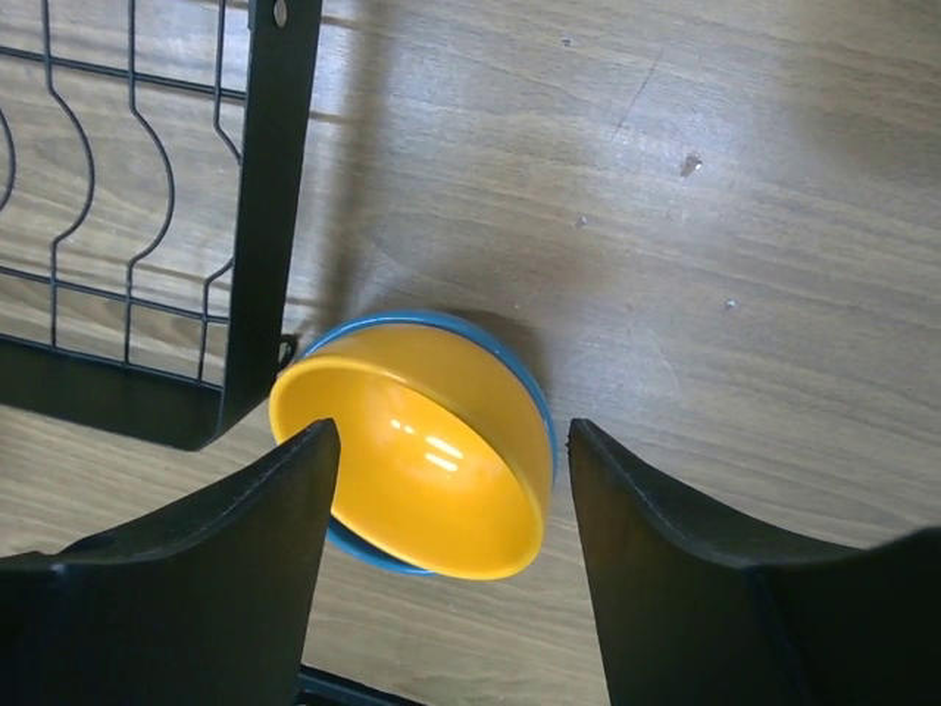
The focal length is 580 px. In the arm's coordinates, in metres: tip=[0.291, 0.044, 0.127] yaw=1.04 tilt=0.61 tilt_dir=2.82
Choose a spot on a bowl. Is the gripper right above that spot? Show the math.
Bowl: at (459, 411)
Going straight down, the gripper lands at: (471, 386)
Gap right in the picture ~ -0.003 m
Gap up in the picture ~ -0.004 m
Picture right, in the arm's axes = (cos(yaw), sin(yaw)) = (cos(1.04), sin(1.04)) = (0.506, 0.862)
Picture up, in the arm's axes = (-sin(yaw), cos(yaw)) = (-0.862, 0.506)
Move = gap right * picture right + gap up * picture up = -0.003 * (0.506, 0.862) + (-0.004) * (-0.862, 0.506) = (0.002, -0.005) m
New position = tip + move = (0.291, 0.044) + (0.002, -0.005) = (0.293, 0.039) m
Distance to move = sqrt(0.002**2 + (-0.005)**2) = 0.005 m
Lined up (within 0.02 m)? 0.005 < 0.02, so yes
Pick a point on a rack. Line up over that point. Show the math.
Rack: at (119, 393)
Going straight down, the gripper lands at: (471, 386)
Gap right in the picture ~ -0.166 m
Gap up in the picture ~ -0.024 m
Picture right, in the arm's axes = (cos(yaw), sin(yaw)) = (cos(1.04), sin(1.04)) = (0.506, 0.862)
Picture up, in the arm's axes = (-sin(yaw), cos(yaw)) = (-0.862, 0.506)
Move = gap right * picture right + gap up * picture up = -0.166 * (0.506, 0.862) + (-0.024) * (-0.862, 0.506) = (-0.063, -0.155) m
New position = tip + move = (0.291, 0.044) + (-0.063, -0.155) = (0.228, -0.111) m
Distance to move = sqrt((-0.063)**2 + (-0.155)**2) = 0.167 m
Lined up already (within 0.02 m)? 0.167 >= 0.02, so no
